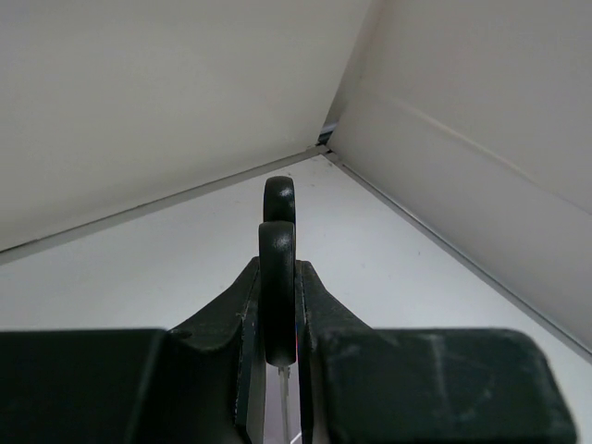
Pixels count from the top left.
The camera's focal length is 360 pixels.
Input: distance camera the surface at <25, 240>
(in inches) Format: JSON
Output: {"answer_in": 15.9}
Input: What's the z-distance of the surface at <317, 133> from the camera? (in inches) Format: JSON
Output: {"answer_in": 28.3}
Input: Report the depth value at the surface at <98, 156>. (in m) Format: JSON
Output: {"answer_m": 0.400}
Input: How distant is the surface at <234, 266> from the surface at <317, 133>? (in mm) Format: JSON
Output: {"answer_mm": 372}
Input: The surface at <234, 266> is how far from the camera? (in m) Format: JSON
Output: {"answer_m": 0.456}
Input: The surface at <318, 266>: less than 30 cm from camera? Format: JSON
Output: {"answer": false}
